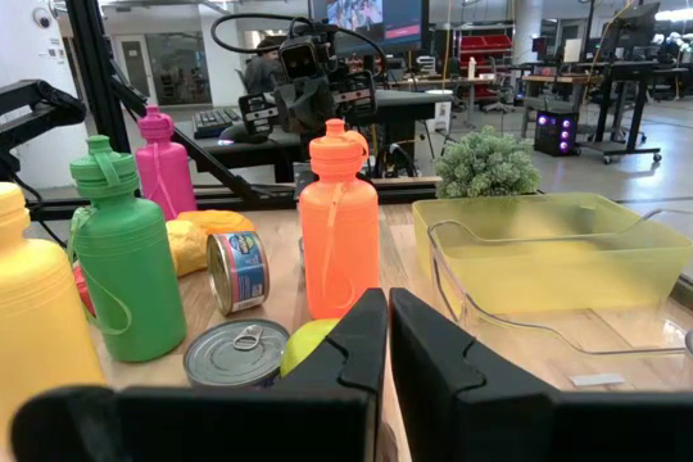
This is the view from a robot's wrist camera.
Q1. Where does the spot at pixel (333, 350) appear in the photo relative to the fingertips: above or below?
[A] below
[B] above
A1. [A]

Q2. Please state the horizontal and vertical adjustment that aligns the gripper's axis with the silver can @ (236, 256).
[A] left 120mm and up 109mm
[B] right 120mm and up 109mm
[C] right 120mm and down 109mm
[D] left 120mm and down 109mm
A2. [D]

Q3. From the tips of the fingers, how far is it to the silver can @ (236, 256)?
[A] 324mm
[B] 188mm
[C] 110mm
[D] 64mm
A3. [A]

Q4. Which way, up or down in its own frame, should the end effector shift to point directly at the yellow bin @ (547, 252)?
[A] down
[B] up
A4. [A]

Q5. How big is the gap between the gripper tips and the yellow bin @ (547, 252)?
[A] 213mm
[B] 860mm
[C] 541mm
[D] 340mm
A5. [D]

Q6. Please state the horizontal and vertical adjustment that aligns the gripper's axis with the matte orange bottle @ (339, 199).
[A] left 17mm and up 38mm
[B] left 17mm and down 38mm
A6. [B]

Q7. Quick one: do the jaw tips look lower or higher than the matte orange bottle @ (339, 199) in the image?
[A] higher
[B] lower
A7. [B]

